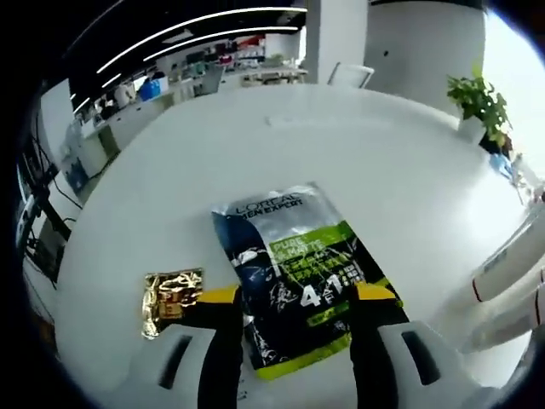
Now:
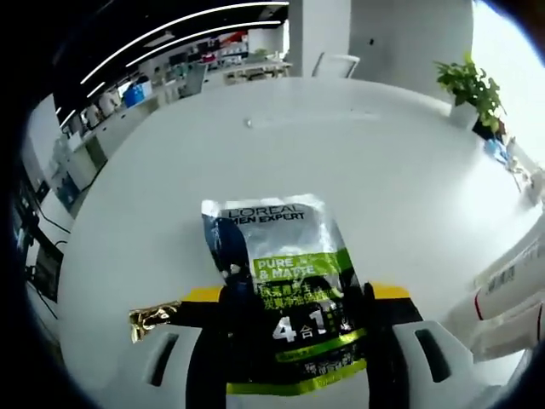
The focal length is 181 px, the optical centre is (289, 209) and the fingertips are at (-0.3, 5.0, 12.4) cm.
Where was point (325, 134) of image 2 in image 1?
[339, 137]
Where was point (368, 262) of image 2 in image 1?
[374, 247]
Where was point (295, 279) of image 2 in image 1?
[308, 253]
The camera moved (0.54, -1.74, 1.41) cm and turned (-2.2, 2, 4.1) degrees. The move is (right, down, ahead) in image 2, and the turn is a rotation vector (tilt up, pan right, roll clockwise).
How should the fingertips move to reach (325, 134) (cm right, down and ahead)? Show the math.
Same point in image 1: (339, 137)
Lens distortion: small
With the camera's turn undone = (339, 137) rotated by (2.2, -2, -4.1) degrees = (327, 126)
Parallax in y = 126 - 134 = -8 px, too small to triangulate
Estimated depth ~ 27.0 cm
Right of the camera ~ 5.8 cm
Down from the camera ~ -12.1 cm
From the fingertips = (right, down, depth) - fingertips = (5.8, -12.1, 27.0) - (-0.3, 5.0, 12.4) = (6.1, -17.1, 14.6) cm
Between the fingers? no
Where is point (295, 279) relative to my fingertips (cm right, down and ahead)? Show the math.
Same point in image 1: (308, 253)
Lens distortion: too large to triangulate
Estimated depth ~ 11.9 cm
Right of the camera ~ 0.4 cm
Down from the camera ~ 4.9 cm
From the fingertips = (right, down, depth) - fingertips = (0.4, 4.9, 11.9) - (-0.3, 5.0, 12.4) = (0.7, -0.1, -0.5) cm
Between the fingers? yes
